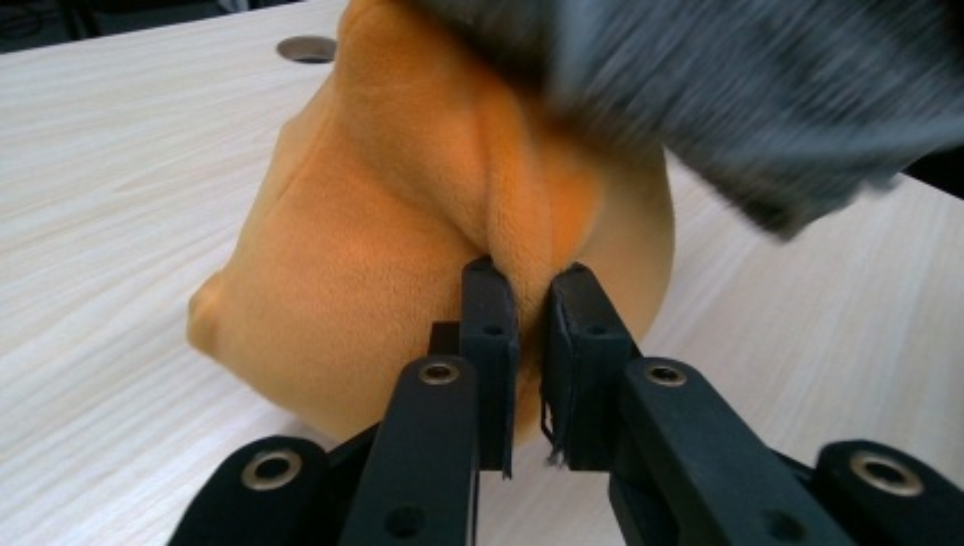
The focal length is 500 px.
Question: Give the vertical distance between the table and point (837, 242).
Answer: 0.000 m.

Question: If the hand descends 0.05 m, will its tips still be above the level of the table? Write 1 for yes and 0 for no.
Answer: 1.

